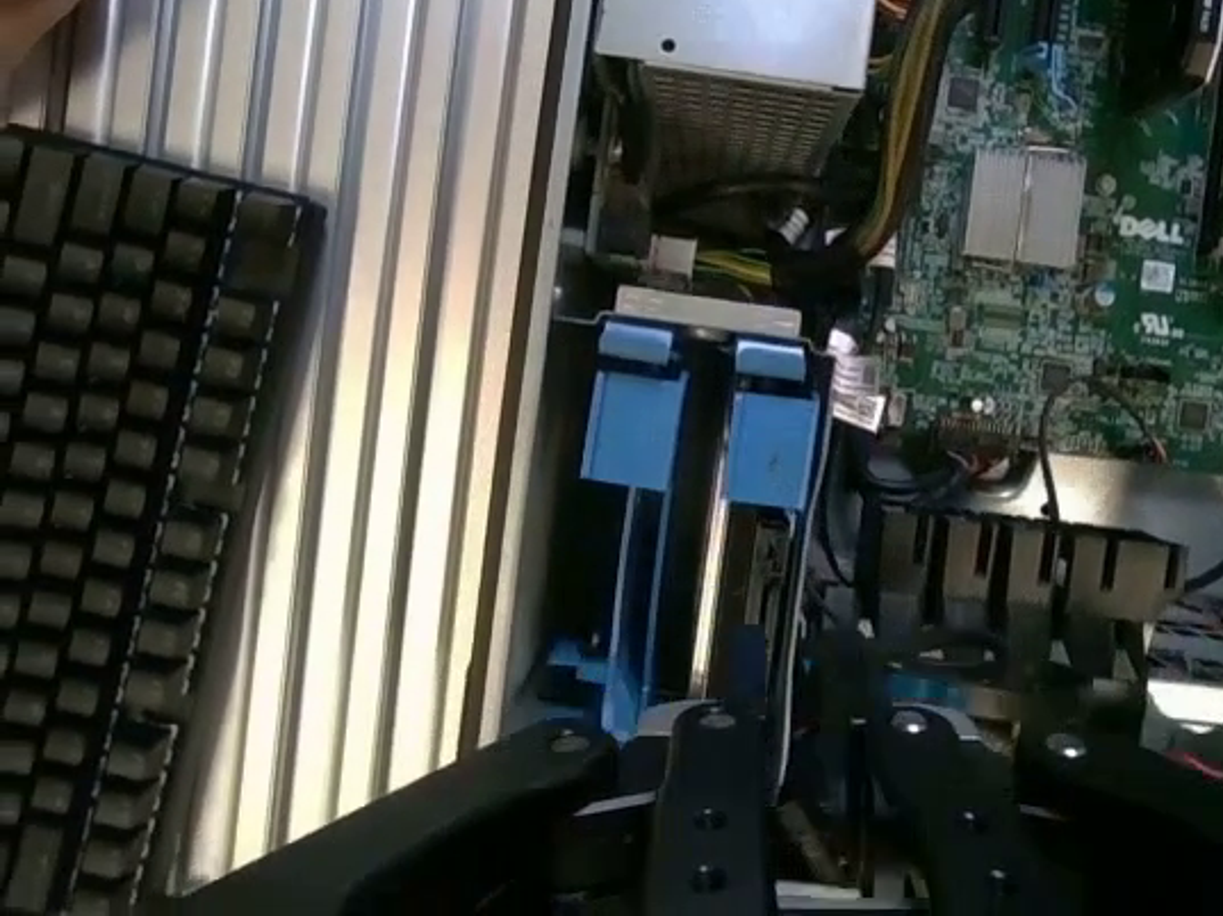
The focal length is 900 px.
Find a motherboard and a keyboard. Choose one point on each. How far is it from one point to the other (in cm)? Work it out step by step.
Motherboard: at (1212, 244), depth ≈ 34.7 cm
Keyboard: at (153, 279), depth ≈ 33.3 cm
Difference in the image plane ≈ 40.5 cm
Depth difference = 34.7 - 33.3 = 1.4 cm
Total distance = sqrt(difference in the image plane^2 + depth difference^2) = sqrt(40.5^2 + 1.4^2) = 40.5 cm
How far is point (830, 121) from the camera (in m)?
0.24
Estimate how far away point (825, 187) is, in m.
0.28
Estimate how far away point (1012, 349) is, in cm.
35.7
